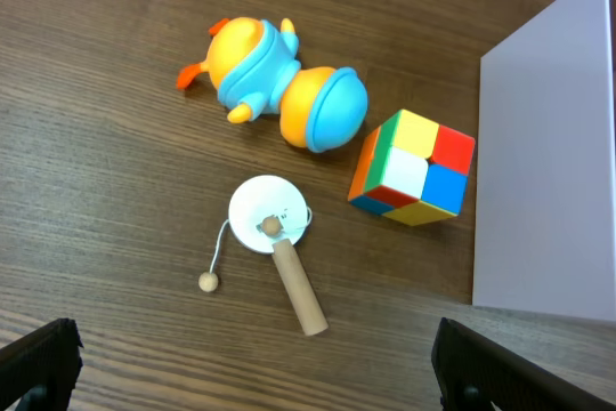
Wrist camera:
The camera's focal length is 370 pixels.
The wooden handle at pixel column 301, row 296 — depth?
about 0.221 meters
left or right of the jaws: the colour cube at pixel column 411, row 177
right
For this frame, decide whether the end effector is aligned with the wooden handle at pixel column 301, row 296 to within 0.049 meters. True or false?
false
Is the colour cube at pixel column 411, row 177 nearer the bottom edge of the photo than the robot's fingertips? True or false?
false
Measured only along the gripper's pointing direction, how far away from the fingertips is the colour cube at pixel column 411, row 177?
about 0.124 meters
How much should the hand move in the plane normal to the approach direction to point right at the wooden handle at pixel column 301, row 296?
0.026 meters to the right, 0.073 meters down
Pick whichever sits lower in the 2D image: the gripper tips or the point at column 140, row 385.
the point at column 140, row 385
